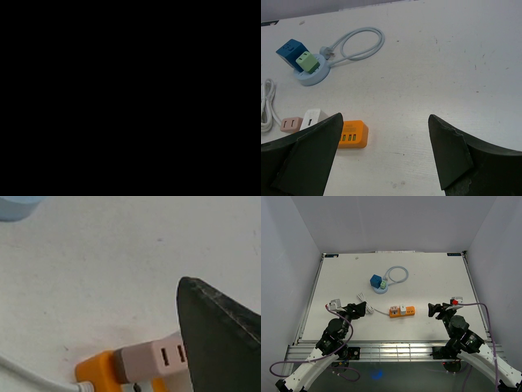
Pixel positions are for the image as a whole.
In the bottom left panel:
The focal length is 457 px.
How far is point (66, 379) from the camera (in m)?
0.360
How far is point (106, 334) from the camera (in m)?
0.410
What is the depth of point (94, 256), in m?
0.456
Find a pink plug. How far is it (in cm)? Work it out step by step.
Location: (154, 359)
Endpoints: (145, 343), (154, 377)
Span in the image = sqrt((154 - 145)^2 + (377 - 343)^2) = 35 px
Real span: about 2.4 cm
Distance = focal length * real span / span in the image = 457 * 2.4 / 35 = 31.3 cm
